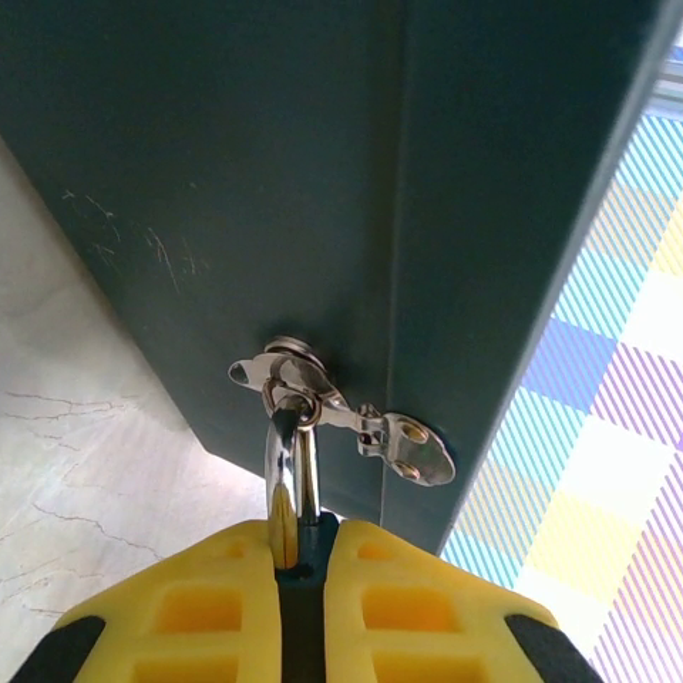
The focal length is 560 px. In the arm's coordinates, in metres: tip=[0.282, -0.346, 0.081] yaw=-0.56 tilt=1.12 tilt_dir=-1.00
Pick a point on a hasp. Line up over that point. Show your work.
Hasp: at (342, 414)
Where the gripper would land: (37, 413)
Offset right in the picture ≈ 0.021 m
Offset up in the picture ≈ 0.012 m
Picture right, in the arm's axes = (cos(yaw), sin(yaw)) = (cos(-0.56), sin(-0.56)) = (0.847, -0.531)
Picture up, in the arm's axes = (-sin(yaw), cos(yaw)) = (0.531, 0.847)
Move = offset right · picture right + offset up · picture up = 0.021 · (0.847, -0.531) + 0.012 · (0.531, 0.847) = (0.024, -0.001) m
Target = tip + move = (0.282, -0.346) + (0.024, -0.001) = (0.306, -0.347) m
Length of the move = √(0.024² + (-0.001)²) = 0.024 m
Lined up to begin with (within 0.02 m)? 0.024 ≥ 0.02, so no
